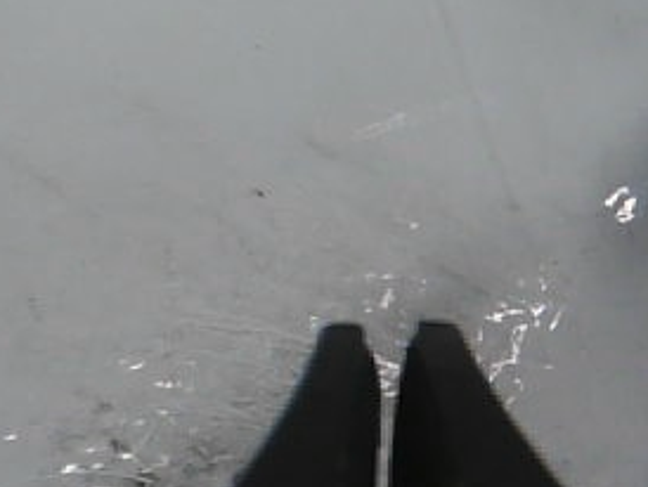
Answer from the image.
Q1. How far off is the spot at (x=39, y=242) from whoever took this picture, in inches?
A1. 10.7 in.

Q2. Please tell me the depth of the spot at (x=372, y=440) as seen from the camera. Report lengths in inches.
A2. 3.7 in.

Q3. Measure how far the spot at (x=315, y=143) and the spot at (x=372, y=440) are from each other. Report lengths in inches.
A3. 8.9 in.

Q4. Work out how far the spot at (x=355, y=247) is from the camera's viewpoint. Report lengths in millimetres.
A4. 316 mm.

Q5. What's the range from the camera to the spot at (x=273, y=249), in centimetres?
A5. 30.3 cm.

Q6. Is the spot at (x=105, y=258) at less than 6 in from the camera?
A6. No.

